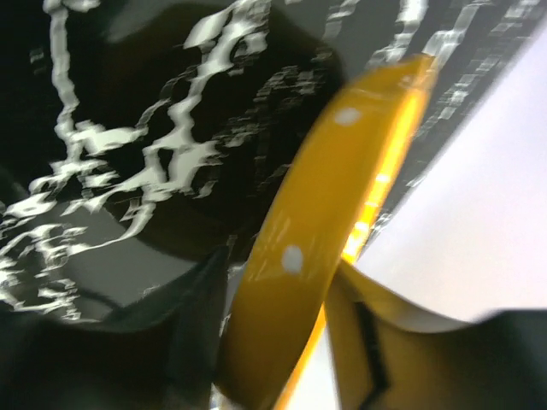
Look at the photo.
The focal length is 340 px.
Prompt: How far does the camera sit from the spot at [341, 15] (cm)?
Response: Its depth is about 15.3 cm.

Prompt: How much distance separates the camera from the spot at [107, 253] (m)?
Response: Its depth is about 0.148 m.

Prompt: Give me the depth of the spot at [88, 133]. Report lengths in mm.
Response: Close to 115 mm.

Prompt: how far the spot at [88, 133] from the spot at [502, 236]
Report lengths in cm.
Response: Estimated: 33.3 cm.

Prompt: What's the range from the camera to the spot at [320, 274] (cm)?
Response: 11.1 cm.

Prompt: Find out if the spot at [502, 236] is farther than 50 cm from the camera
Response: No.

